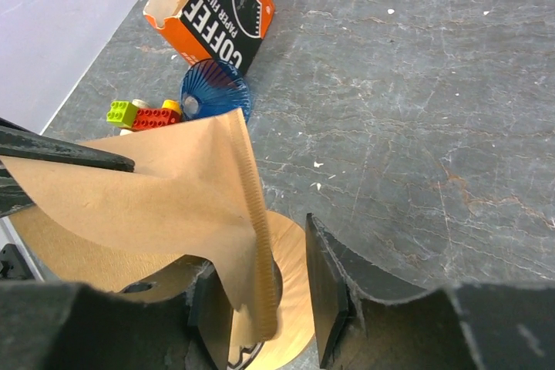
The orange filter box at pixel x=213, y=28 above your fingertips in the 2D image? Yes
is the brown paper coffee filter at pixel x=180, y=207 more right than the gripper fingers No
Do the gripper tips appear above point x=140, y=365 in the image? Yes
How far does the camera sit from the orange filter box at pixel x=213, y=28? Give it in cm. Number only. 37.4
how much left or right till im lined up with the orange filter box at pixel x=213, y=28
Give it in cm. 6.9 to the left
